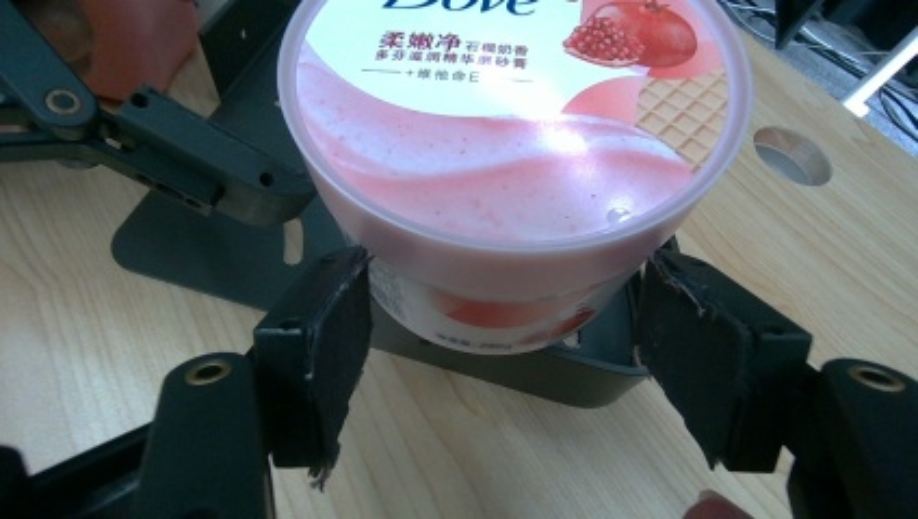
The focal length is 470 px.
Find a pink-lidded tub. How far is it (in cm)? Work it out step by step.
Location: (518, 128)
Edge pixels: (312, 177), (717, 177)
Span in the image = 717 − 312 = 405 px
Real span ≈ 6.3 cm
Distance = focal length × real span ÷ span in the image = 470 × 6.3 ÷ 405 = 7.3 cm
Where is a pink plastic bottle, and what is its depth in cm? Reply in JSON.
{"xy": [143, 29], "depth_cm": 20.4}
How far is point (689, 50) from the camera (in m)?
0.081
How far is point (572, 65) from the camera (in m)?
0.081
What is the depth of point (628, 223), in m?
0.067
